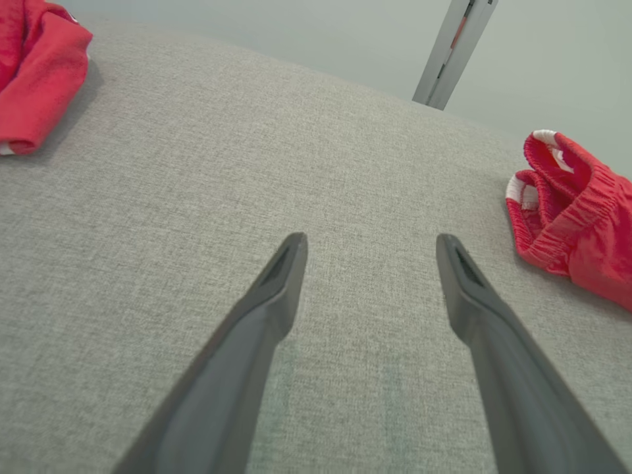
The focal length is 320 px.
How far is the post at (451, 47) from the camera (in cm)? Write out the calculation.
Physical size ≈ 7.7 cm
Edges: (435, 40), (470, 57)
Apparent size = sqrt((470 - 435)^2 + (57 - 40)^2) = 39 px
Depth = focal length * physical size / apparent size = 320 * 7.7 / 39 = 63.2 cm
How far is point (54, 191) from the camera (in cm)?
15.4
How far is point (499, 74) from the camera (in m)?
0.640
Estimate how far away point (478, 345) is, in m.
0.076
